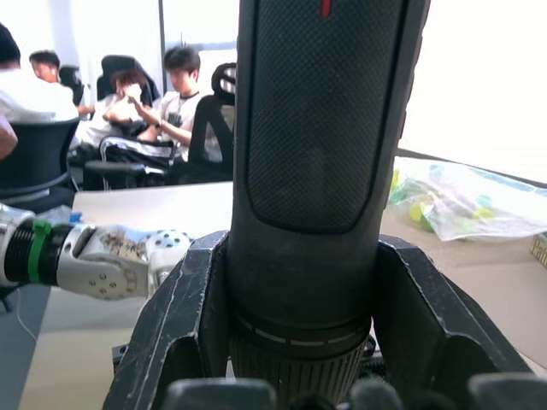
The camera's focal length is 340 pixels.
Of the two, point (106, 297) and point (238, 88), the farther is point (106, 297).
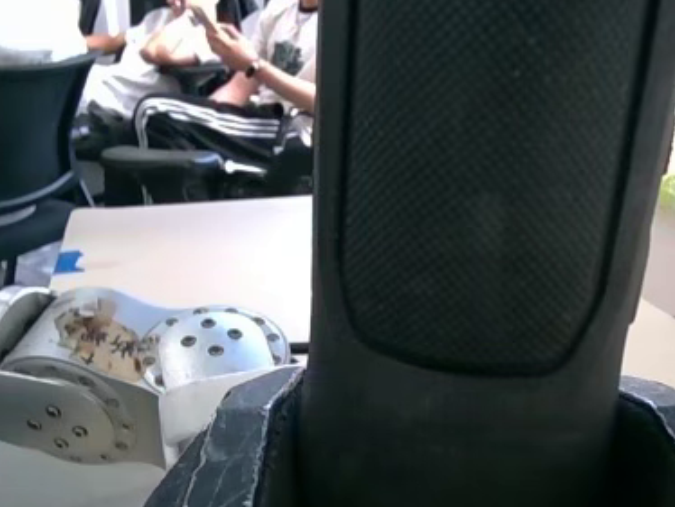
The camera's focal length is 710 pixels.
Of the two, point (94, 343) and point (540, 390), the farther is point (94, 343).
